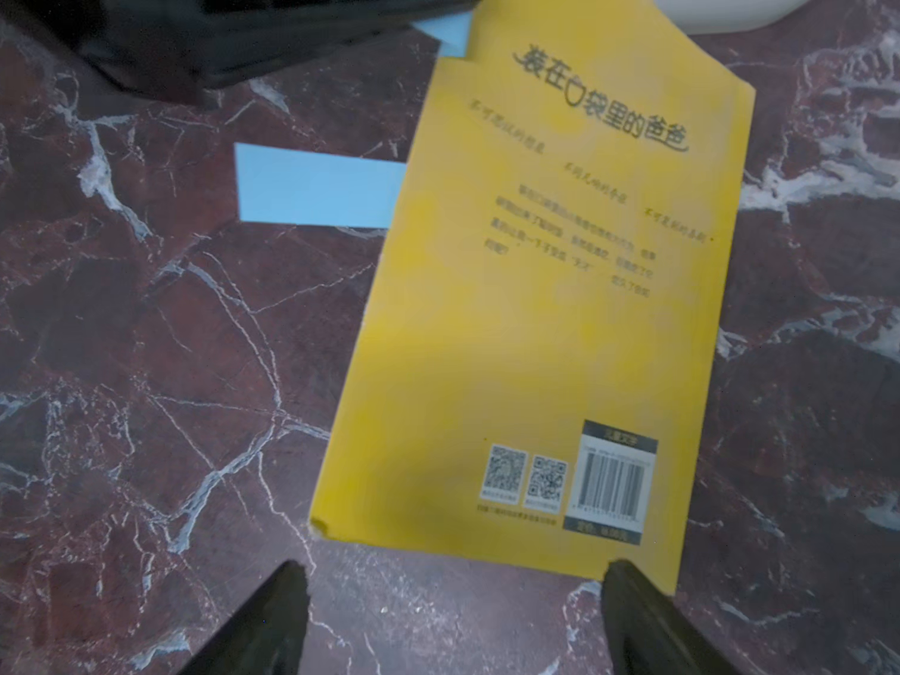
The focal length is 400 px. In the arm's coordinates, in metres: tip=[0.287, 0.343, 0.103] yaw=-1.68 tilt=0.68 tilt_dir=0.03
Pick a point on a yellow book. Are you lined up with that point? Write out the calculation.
Yellow book: pixel (516, 433)
Spot straight below the gripper: (467, 541)
Offset right in the picture ≈ 0.017 m
Offset up in the picture ≈ 0.033 m
Picture right, in the arm's axes = (cos(yaw), sin(yaw)) = (cos(-1.68), sin(-1.68)) = (-0.109, -0.994)
Picture up, in the arm's axes = (-sin(yaw), cos(yaw)) = (0.994, -0.109)
Move = offset right * picture right + offset up * picture up = 0.017 * (-0.109, -0.994) + 0.033 * (0.994, -0.109) = (0.031, -0.020) m
Target = tip + move = (0.287, 0.343) + (0.031, -0.020) = (0.318, 0.323) m
Length of the move = sqrt(0.031^2 + (-0.020)^2) = 0.037 m
Lined up (within 0.02 m)? 0.037 >= 0.02, so no
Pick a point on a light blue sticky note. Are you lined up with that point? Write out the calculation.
Light blue sticky note: pixel (448, 28)
Spot straight below the gripper: (467, 541)
Offset right in the picture ≈ -0.004 m
Offset up in the picture ≈ 0.142 m
Picture right, in the arm's axes = (cos(yaw), sin(yaw)) = (cos(-1.68), sin(-1.68)) = (-0.109, -0.994)
Picture up, in the arm's axes = (-sin(yaw), cos(yaw)) = (0.994, -0.109)
Move = offset right * picture right + offset up * picture up = -0.004 * (-0.109, -0.994) + 0.142 * (0.994, -0.109) = (0.142, -0.012) m
Target = tip + move = (0.287, 0.343) + (0.142, -0.012) = (0.429, 0.331) m
Length of the move = sqrt(0.142^2 + (-0.012)^2) = 0.143 m
Lined up (within 0.02 m)? 0.143 >= 0.02, so no
